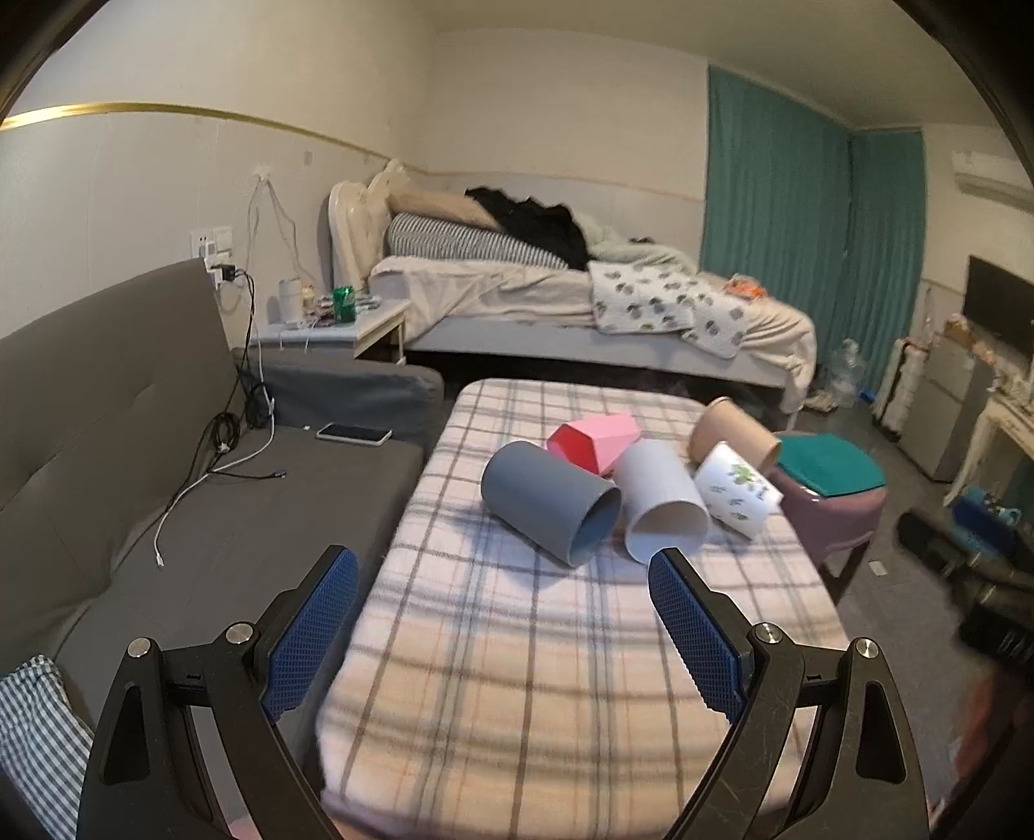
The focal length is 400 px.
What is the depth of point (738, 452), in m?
0.364
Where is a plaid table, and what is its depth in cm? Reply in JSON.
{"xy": [549, 658], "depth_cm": 23.1}
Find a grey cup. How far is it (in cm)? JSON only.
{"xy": [549, 501], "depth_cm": 28.7}
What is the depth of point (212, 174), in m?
0.661
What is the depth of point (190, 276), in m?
0.635
